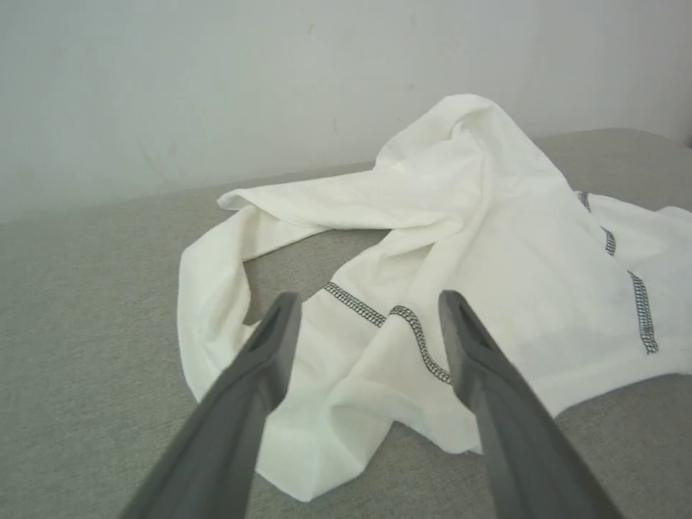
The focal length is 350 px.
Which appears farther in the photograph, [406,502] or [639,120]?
[639,120]

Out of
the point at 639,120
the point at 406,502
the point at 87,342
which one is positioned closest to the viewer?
the point at 406,502

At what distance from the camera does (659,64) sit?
2.210 ft

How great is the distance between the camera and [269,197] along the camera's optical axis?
32.3cm

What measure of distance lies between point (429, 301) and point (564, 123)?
27.62 inches

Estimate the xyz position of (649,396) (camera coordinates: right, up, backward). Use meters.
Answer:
(0.190, -0.087, -0.203)

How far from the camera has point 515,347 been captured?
0.711 ft

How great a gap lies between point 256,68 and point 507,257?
39.9 cm

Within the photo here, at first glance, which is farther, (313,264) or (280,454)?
(313,264)

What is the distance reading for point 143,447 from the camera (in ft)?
0.622

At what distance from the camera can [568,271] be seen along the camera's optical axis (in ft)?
0.847

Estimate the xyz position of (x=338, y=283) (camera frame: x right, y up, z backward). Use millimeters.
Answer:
(-6, -17, -253)

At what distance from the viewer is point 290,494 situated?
169mm

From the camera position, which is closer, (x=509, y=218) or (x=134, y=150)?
(x=509, y=218)

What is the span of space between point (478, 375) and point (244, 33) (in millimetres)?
497

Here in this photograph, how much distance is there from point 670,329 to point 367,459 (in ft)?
0.683

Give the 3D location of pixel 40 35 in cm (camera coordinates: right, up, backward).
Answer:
(-32.6, 23.8, -38.5)

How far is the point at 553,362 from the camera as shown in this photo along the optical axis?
0.211 metres

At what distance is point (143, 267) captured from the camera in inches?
11.60

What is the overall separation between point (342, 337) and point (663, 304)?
219 millimetres

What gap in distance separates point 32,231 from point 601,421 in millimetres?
488

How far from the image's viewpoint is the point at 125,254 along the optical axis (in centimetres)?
31.2

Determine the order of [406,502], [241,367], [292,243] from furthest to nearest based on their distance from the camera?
[292,243] > [406,502] > [241,367]
